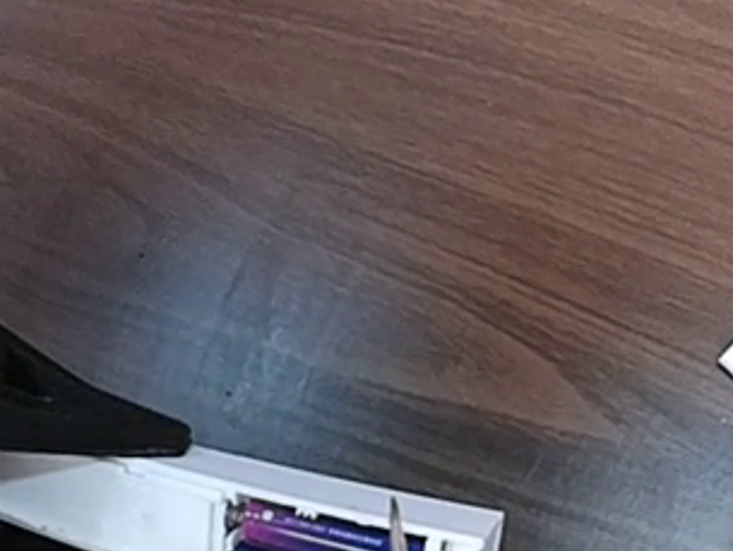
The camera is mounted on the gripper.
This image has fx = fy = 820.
Q1. Camera distance of the surface at x=342, y=289?
A1. About 261 mm

Q2. How far into the scene is the surface at x=152, y=403, counting from the camera?
A2. About 264 mm

Q3. Which sits closer to the camera, the surface at x=700, y=191 or the surface at x=102, y=258, in this frame?
A3. The surface at x=700, y=191

Q4. Which is further off, the surface at x=123, y=46 or the surface at x=539, y=179?
A4. The surface at x=123, y=46

